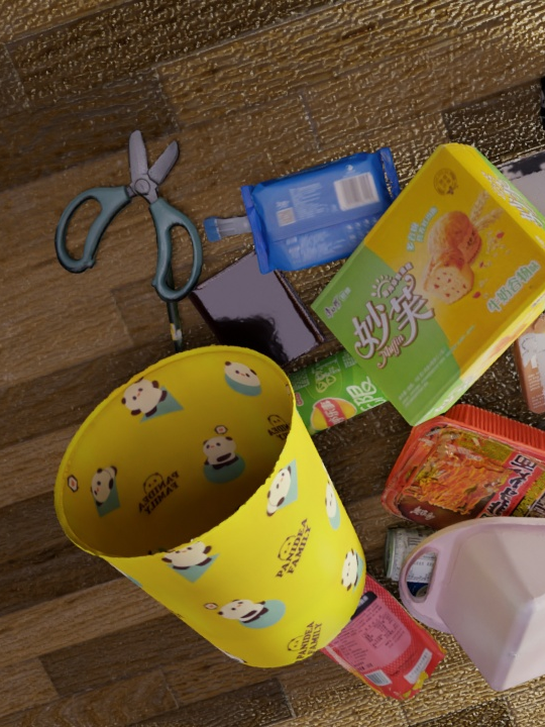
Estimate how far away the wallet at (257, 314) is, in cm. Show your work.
Opposite edges: (225, 268), (289, 364)
True size ≈ 11.9 cm
Size in pixels = sqrt((289 - 225)^2 + (364 - 268)^2) = 115 px
Focal length ≈ 930 px
Depth = focal length * true size / size in pixels = 930 * 11.9 / 115 = 96.2 cm
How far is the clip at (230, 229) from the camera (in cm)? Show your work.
Opposite edges: (204, 231), (248, 220)
True size ≈ 4.6 cm
Size in pixels = sqrt((248 - 204)^2 + (231 - 220)^2) = 45 px
Depth = focal length * true size / size in pixels = 930 * 4.6 / 45 = 95.1 cm
